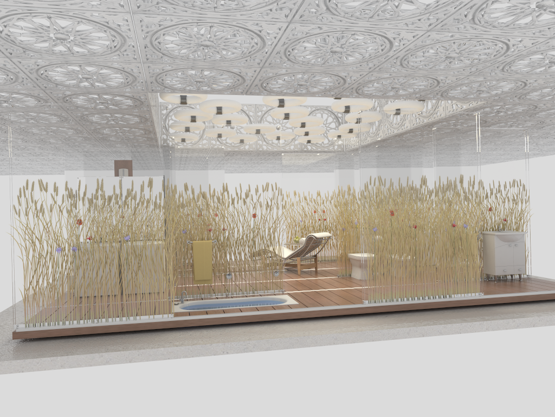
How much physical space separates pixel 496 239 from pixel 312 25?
5.60m

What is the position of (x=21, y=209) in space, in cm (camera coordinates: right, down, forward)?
(-295, 2, 554)

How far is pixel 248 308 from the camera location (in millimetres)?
6368

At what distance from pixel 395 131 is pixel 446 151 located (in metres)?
0.80

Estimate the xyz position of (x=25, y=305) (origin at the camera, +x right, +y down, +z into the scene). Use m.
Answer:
(-2.91, 1.12, 5.55)

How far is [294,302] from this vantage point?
6.65 metres

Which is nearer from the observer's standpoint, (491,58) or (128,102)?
(491,58)

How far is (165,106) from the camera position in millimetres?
5894

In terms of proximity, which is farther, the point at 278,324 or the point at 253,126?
the point at 253,126

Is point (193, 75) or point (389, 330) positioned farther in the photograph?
point (389, 330)

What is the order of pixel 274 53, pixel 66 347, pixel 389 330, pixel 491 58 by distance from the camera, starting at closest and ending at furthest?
pixel 274 53
pixel 491 58
pixel 66 347
pixel 389 330

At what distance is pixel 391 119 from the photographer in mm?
6530

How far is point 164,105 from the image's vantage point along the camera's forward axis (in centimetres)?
1205

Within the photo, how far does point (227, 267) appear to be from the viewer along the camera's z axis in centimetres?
730

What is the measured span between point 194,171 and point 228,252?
1322mm

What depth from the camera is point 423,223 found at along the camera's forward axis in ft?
21.7

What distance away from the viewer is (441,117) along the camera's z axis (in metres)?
6.69

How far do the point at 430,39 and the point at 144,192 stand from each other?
11.8 feet

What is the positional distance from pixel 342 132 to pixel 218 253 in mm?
5239

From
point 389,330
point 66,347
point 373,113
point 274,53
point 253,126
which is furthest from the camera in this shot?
point 253,126

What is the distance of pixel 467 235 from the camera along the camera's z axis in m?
6.77

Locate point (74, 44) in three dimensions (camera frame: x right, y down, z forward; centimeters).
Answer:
(-178, -144, 422)

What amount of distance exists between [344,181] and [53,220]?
17.1ft
